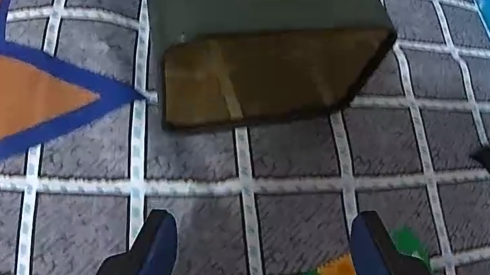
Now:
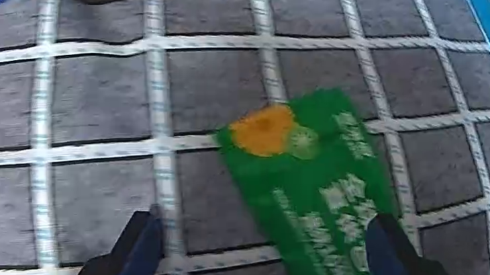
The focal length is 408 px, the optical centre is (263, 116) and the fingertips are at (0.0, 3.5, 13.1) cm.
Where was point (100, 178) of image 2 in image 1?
out of view
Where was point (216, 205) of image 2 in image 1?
out of view
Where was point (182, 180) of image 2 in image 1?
out of view
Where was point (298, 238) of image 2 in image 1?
out of view
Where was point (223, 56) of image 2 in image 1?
[309, 200]
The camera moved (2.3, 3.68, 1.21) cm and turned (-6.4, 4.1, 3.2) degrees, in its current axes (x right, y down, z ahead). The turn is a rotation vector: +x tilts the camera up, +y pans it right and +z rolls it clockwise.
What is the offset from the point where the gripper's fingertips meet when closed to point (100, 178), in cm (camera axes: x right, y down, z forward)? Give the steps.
Match in image 1: out of view, so can't triangulate
Estimated depth ≈ 12.1 cm
Right of the camera ≈ -5.2 cm
Down from the camera ≈ 2.0 cm
From the fingertips = (right, down, depth) - fingertips = (-5.2, 2.0, 12.1) - (0.0, 3.5, 13.1) = (-5.2, -1.5, -1.0) cm
Would closing now pinch that exact spot? no
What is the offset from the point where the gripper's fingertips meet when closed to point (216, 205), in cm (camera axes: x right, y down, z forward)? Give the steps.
Match in image 1: out of view, so can't triangulate
Estimated depth ≈ 12.8 cm
Right of the camera = (x - centre x) * depth / focal length = (216 - 263) * 12.8 / 408 = -1.5 cm
Down from the camera = (y - centre y) * depth / focal length = (205 - 116) * 12.8 / 408 = 2.8 cm
From the fingertips = (right, down, depth) - fingertips = (-1.5, 2.8, 12.8) - (0.0, 3.5, 13.1) = (-1.5, -0.7, -0.3) cm
Would closing now pinch that exact spot? yes
